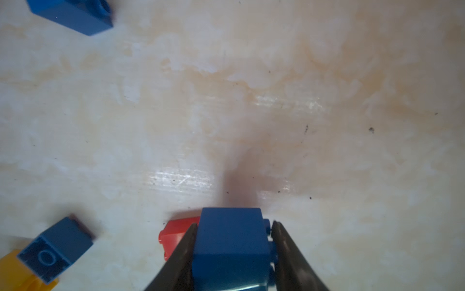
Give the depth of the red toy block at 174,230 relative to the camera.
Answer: Approximately 12.6 centimeters
